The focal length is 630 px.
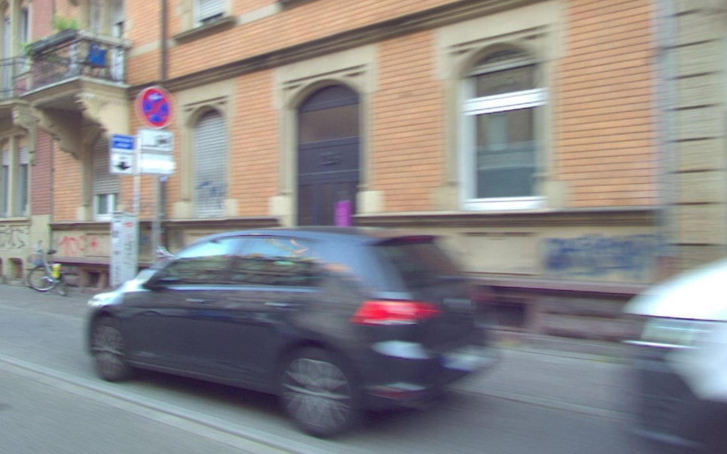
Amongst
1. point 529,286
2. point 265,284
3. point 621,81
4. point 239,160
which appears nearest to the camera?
point 265,284

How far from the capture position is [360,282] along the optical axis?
4303 mm

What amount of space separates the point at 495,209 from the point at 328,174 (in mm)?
2911

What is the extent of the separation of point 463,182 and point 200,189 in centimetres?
549

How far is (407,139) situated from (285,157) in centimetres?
234

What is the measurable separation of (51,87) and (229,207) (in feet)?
15.6

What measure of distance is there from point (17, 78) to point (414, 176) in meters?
12.2

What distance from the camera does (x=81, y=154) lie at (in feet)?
44.6

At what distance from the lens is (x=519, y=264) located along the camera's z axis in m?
7.57

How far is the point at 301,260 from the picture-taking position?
4.71m

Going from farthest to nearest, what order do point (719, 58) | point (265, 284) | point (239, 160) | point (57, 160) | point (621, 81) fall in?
1. point (57, 160)
2. point (239, 160)
3. point (621, 81)
4. point (719, 58)
5. point (265, 284)

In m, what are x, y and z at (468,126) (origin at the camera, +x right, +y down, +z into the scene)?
(1.35, -1.27, 8.28)

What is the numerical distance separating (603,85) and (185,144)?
24.4 feet

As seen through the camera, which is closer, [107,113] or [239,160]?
[239,160]

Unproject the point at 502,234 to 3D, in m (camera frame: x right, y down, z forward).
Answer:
(1.67, 0.09, 7.70)

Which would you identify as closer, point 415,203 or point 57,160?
point 415,203

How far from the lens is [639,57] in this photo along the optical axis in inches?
267

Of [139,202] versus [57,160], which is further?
[57,160]

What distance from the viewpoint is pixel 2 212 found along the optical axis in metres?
16.6

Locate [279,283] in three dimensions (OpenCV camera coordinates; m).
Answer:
(-0.62, 0.40, 4.58)

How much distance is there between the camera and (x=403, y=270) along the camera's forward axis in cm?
432

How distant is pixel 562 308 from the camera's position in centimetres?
721

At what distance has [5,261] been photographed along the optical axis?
51.4 feet
